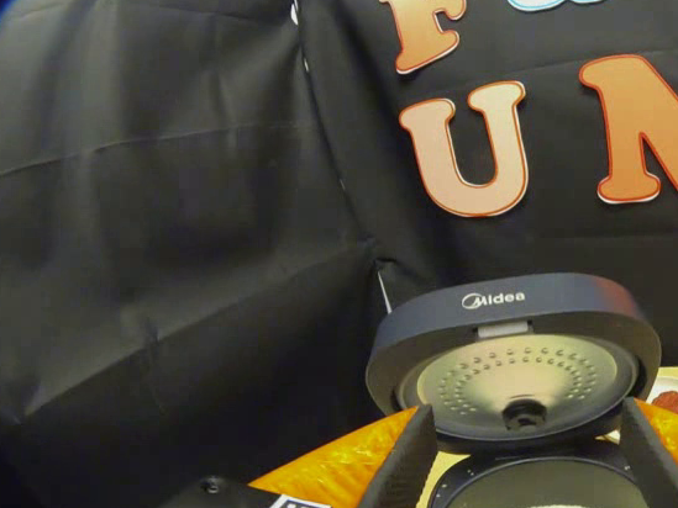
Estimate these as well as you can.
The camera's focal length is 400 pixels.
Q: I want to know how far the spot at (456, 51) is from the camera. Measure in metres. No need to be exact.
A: About 0.74 meters
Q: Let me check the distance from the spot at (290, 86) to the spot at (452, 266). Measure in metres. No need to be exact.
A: About 0.72 meters
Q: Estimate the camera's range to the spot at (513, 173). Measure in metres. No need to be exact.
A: About 0.71 meters
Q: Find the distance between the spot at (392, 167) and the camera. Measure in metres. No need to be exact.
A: About 1.00 meters
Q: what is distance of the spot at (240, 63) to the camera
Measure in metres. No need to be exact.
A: About 0.91 meters
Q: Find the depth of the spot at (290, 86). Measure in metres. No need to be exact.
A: About 1.03 meters
